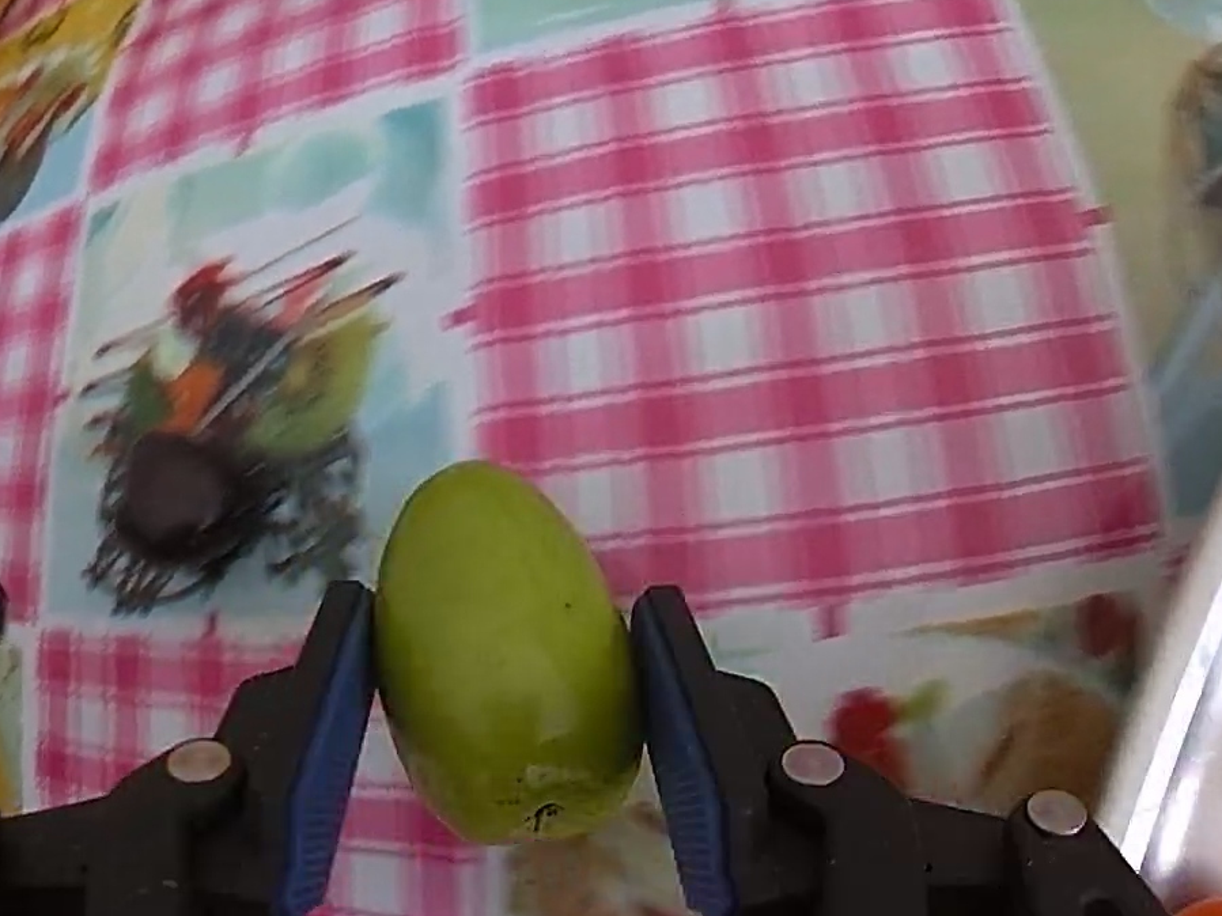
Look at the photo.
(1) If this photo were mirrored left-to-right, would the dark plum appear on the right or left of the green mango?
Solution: right
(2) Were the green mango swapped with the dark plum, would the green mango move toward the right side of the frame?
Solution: no
